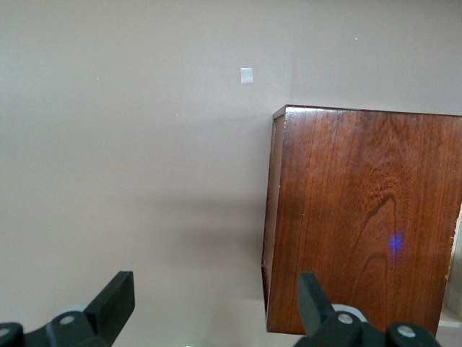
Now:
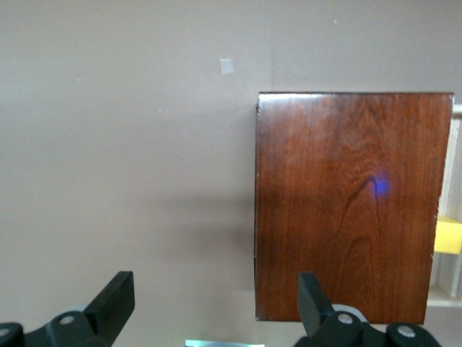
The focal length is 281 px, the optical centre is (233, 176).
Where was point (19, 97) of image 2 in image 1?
[35, 92]
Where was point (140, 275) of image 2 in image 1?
[141, 278]
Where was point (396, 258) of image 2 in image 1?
[410, 277]
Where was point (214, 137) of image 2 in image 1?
[229, 144]
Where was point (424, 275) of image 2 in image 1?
[438, 295]
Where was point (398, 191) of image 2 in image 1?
[417, 210]
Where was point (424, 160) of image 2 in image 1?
[444, 182]
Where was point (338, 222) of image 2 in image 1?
[356, 237]
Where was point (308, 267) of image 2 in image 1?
[323, 280]
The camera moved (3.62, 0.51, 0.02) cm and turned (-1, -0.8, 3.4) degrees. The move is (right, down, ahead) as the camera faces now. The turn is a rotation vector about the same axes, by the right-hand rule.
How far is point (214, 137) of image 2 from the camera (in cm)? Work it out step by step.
In image 1: (229, 144)
Lens distortion: small
Without the rotation = (229, 144) rotated by (1, 0.8, -3.4) degrees = (231, 139)
Parallax in x = 231 - 214 = 17 px
Pixels from centre = 231 - 233 = -2 px
Depth = (focal length · move right - pixels from centre · move ahead) / parallax = (281 · 3.62 - (-2) · 0.02) / 17 = (1017.22 - (-0.04)) / 17 = 1017.26 / 17 = 59.8 cm
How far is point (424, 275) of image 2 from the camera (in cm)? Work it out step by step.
In image 1: (438, 295)
Lens distortion: small
Without the rotation = (438, 295) rotated by (1, 0.8, -3.4) degrees = (449, 278)
Parallax in x = 449 - 424 = 25 px
Pixels from centre = 449 - 233 = 216 px
Depth = (focal length · move right - pixels from centre · move ahead) / parallax = (281 · 3.62 - 216 · 0.02) / 25 = (1017.22 - 4.32) / 25 = 1012.9 / 25 = 40.5 cm
